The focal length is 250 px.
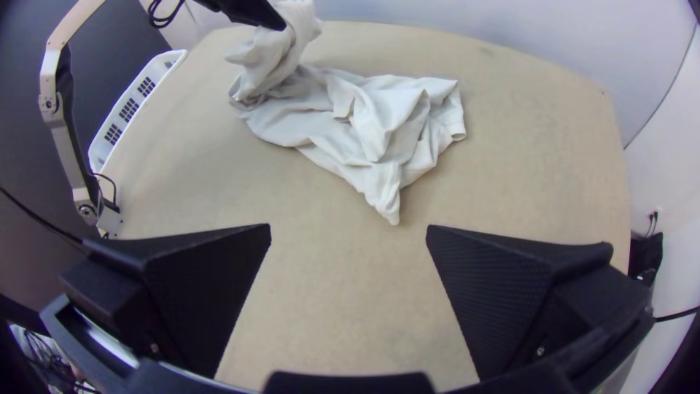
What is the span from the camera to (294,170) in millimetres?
348

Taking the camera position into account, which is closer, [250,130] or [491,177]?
[491,177]

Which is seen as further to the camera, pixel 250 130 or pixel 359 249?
pixel 250 130

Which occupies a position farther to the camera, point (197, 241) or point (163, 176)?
point (163, 176)

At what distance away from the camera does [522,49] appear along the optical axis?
46.9 cm

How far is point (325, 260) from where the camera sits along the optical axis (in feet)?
0.91

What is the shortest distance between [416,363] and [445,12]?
2.262ft

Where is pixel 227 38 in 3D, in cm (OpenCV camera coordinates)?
(-38.7, -40.8, 64.7)

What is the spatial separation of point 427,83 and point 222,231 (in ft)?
1.10

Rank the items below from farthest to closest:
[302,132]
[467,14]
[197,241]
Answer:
[467,14] > [302,132] > [197,241]

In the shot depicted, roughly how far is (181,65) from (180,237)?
86.5 centimetres

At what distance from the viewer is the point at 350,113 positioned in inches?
12.69

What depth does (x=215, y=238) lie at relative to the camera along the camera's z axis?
0.07 m

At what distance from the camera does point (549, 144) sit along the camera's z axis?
28.3cm

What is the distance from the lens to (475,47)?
0.41 metres

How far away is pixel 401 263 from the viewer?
260 mm

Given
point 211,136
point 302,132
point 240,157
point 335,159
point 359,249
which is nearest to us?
point 359,249

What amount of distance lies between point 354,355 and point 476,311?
222 millimetres

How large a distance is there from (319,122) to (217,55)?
1.622 ft

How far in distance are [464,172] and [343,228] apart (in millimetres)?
166

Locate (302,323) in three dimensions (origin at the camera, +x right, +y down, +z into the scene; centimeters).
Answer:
(-5.6, 18.0, 24.5)

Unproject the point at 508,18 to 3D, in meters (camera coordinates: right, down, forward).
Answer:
(0.373, -0.350, 0.424)

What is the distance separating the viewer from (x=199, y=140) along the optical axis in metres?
0.43
